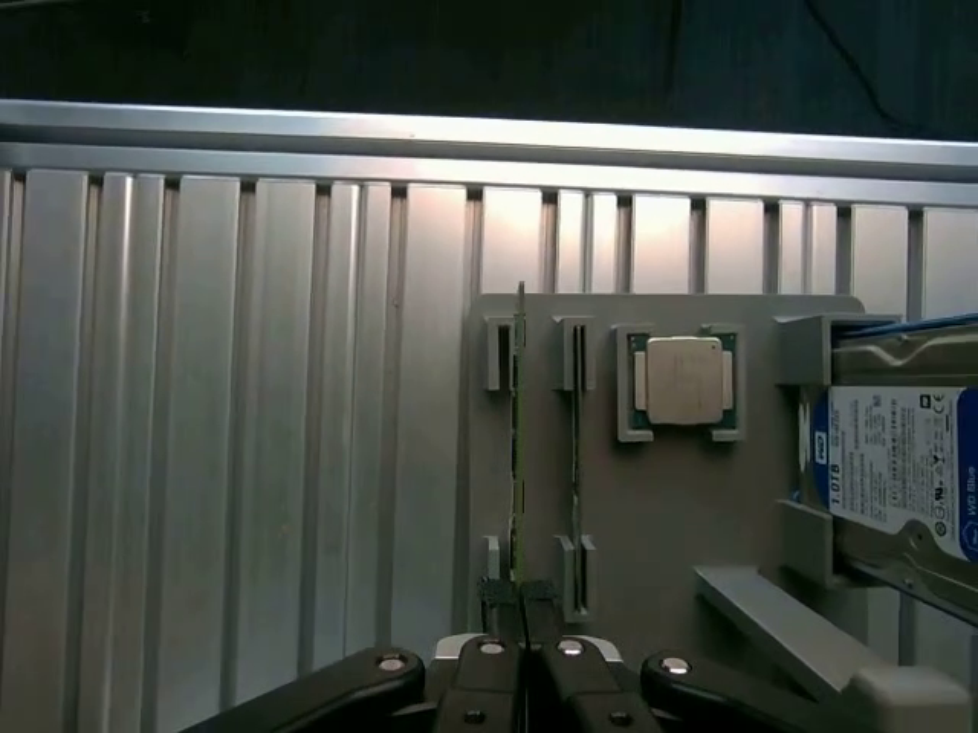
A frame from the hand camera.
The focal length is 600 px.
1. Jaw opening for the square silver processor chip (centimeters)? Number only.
4
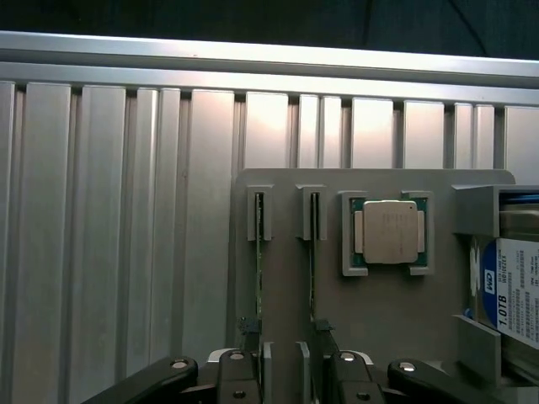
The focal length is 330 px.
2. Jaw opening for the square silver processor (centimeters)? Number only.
4
